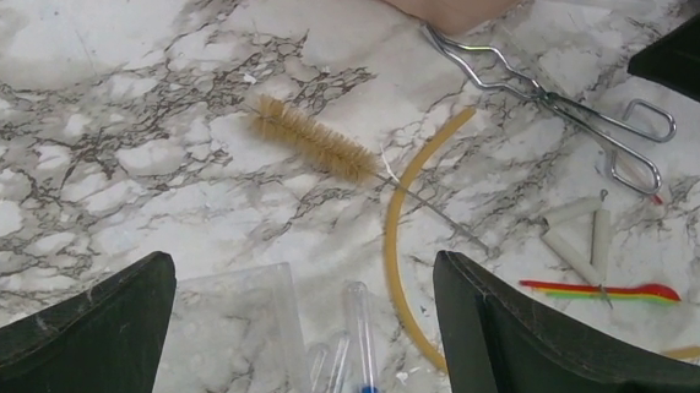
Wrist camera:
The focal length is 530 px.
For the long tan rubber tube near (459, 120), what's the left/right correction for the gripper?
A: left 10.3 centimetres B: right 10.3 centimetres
B
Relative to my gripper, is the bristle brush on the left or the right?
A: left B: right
A
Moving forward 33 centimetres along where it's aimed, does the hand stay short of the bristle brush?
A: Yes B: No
B
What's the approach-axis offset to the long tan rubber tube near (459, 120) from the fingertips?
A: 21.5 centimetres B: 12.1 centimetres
A
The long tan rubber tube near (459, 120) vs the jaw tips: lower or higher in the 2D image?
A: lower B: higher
B
